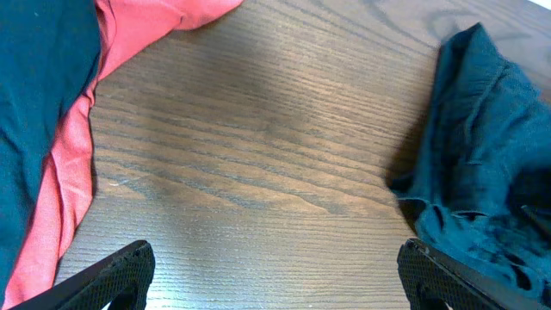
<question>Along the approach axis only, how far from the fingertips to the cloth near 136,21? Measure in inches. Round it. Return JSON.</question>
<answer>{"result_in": 7}</answer>
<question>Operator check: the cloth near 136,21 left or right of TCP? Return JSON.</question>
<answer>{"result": "left"}</answer>
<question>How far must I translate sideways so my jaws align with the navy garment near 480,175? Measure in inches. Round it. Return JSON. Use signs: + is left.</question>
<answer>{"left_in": -8}</answer>
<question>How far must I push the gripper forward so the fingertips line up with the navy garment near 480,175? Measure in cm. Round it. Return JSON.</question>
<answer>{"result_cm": 16}</answer>
